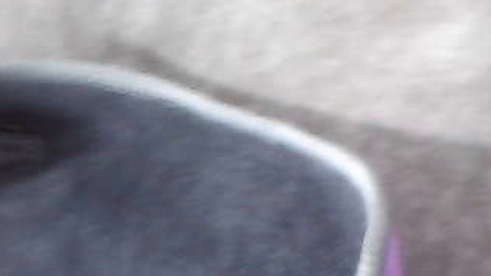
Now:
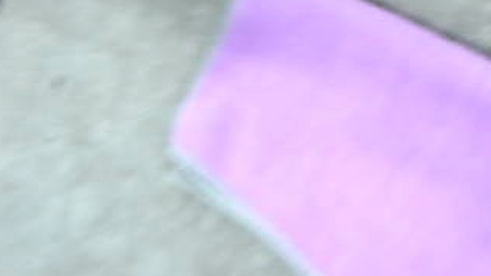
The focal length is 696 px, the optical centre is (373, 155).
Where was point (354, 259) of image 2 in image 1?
out of view
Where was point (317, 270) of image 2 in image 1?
out of view
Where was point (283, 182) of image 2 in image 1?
out of view
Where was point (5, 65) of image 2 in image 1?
out of view
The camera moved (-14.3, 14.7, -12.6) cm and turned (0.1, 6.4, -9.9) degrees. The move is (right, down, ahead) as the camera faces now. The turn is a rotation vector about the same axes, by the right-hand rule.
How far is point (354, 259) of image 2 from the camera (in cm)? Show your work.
In image 1: out of view, so can't triangulate
Estimated depth ≈ 30.2 cm
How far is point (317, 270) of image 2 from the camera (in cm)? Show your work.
In image 1: out of view, so can't triangulate
Estimated depth ≈ 31.0 cm
